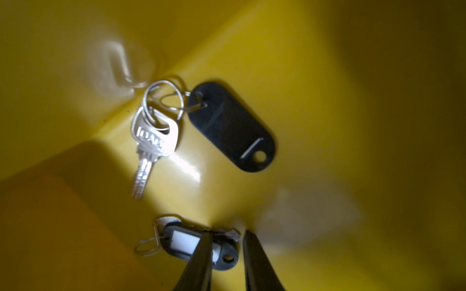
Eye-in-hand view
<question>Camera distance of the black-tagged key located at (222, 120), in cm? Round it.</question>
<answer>~8cm.</answer>
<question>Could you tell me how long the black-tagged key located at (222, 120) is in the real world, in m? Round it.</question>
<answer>~0.05m.</answer>
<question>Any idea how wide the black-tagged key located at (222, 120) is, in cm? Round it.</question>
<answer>~2cm.</answer>
